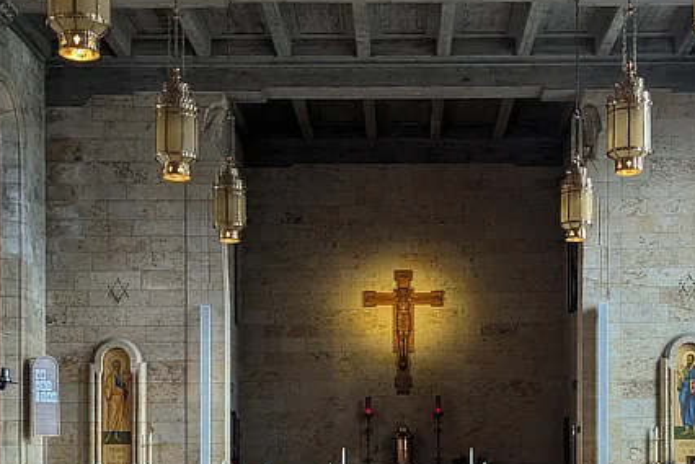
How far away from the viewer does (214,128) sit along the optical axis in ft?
72.4

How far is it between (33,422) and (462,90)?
8498 millimetres

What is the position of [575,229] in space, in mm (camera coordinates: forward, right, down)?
(15681, 2654, -28)

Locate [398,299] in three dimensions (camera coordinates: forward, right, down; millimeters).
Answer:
(27181, 1039, 1368)

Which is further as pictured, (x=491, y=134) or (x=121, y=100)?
(x=491, y=134)

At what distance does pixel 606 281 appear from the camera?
21651 millimetres

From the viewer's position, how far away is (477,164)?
27594 millimetres

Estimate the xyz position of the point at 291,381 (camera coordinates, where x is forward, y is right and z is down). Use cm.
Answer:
(2734, -114, 303)

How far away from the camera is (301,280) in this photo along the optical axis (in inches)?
1084

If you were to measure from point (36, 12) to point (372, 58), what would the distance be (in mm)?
5502

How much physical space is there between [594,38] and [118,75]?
7593 millimetres

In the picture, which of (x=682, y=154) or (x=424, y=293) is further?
(x=424, y=293)

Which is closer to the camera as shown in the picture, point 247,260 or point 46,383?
point 46,383

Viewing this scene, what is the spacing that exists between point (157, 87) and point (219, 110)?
1.07 m

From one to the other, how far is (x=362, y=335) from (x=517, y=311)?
319 cm

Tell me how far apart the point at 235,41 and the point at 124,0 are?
4480mm

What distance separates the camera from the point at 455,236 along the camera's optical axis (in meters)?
27.5

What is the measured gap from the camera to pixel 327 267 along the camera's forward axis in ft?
90.5

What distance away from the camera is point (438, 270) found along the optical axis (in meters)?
27.5

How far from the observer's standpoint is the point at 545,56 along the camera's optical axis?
21.6 m

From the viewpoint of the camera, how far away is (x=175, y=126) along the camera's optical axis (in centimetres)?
1164
